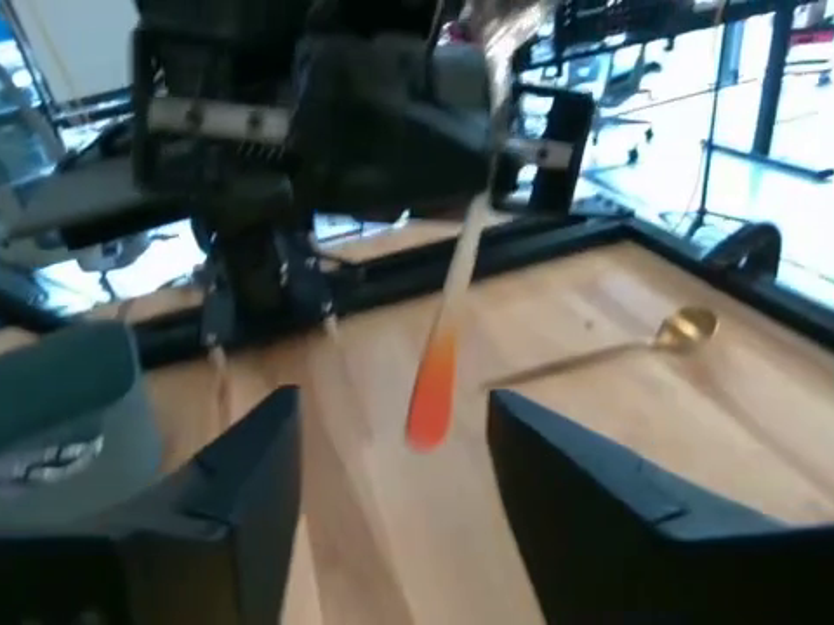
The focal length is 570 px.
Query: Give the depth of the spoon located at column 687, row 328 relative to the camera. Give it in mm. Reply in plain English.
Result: Relative to the camera, the spoon located at column 687, row 328 sits at a depth of 412 mm.
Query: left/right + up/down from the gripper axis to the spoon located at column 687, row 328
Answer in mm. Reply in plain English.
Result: The alignment correction needed for the spoon located at column 687, row 328 in the gripper frame is 233 mm right and 100 mm down.
